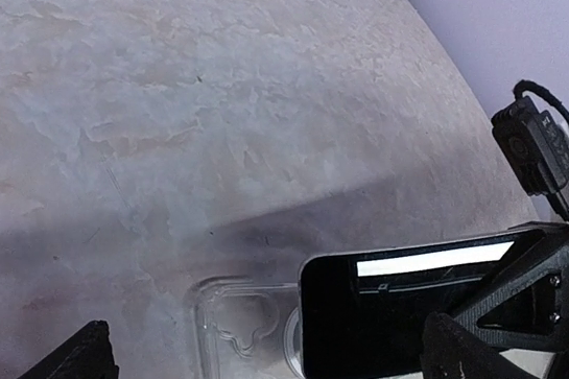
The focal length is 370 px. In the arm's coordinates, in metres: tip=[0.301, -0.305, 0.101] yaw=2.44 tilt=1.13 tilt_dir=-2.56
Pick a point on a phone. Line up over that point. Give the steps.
Phone: pixel (368, 303)
Where the gripper would land: (170, 357)
Error right in the image ~ 0.074 m
Error up in the image ~ 0.022 m
Image right, in the arm's axes = (cos(yaw), sin(yaw)) = (cos(2.44), sin(2.44)) = (-0.764, 0.645)
Image up, in the arm's axes = (-sin(yaw), cos(yaw)) = (-0.645, -0.764)
Move = error right * image right + error up * image up = 0.074 * (-0.764, 0.645) + 0.022 * (-0.645, -0.764) = (-0.071, 0.031) m
Goal = tip + move = (0.301, -0.305) + (-0.071, 0.031) = (0.230, -0.274) m
Distance to move = sqrt((-0.071)**2 + 0.031**2) = 0.077 m
Lined up to begin with (within 0.02 m)? 0.077 >= 0.02, so no
